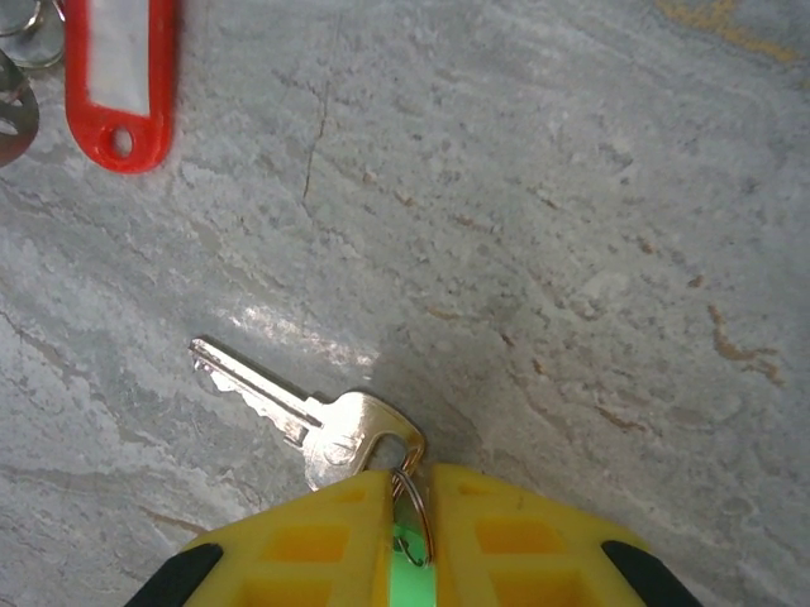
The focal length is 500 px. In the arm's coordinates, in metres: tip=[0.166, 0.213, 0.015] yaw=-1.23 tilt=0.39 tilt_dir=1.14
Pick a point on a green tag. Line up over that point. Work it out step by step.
Green tag: at (408, 569)
Where the gripper would land: (414, 486)
Gap right in the picture ≈ -0.003 m
Gap up in the picture ≈ -0.019 m
Picture right, in the arm's axes = (cos(yaw), sin(yaw)) = (cos(-1.23), sin(-1.23)) = (0.334, -0.942)
Picture up, in the arm's axes = (-sin(yaw), cos(yaw)) = (0.942, 0.334)
Move = gap right × picture right + gap up × picture up = -0.003 × (0.334, -0.942) + (-0.019) × (0.942, 0.334) = (-0.019, -0.004) m
New position = tip + move = (0.166, 0.213) + (-0.019, -0.004) = (0.147, 0.209) m
Distance to move = √((-0.019)² + (-0.004)²) = 0.019 m
Lined up already (within 0.02 m)? 0.019 < 0.02, so yes
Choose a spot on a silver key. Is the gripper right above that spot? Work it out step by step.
Silver key: at (310, 417)
Where the gripper would land: (414, 486)
Gap right in the picture ≈ -0.022 m
Gap up in the picture ≈ 0.012 m
Picture right, in the arm's axes = (cos(yaw), sin(yaw)) = (cos(-1.23), sin(-1.23)) = (0.334, -0.942)
Picture up, in the arm's axes = (-sin(yaw), cos(yaw)) = (0.942, 0.334)
Move = gap right × picture right + gap up × picture up = -0.022 × (0.334, -0.942) + 0.012 × (0.942, 0.334) = (0.004, 0.025) m
New position = tip + move = (0.166, 0.213) + (0.004, 0.025) = (0.170, 0.238) m
Distance to move = √(0.004² + 0.025²) = 0.025 m
Lined up (within 0.02 m)? 0.025 ≥ 0.02, so no
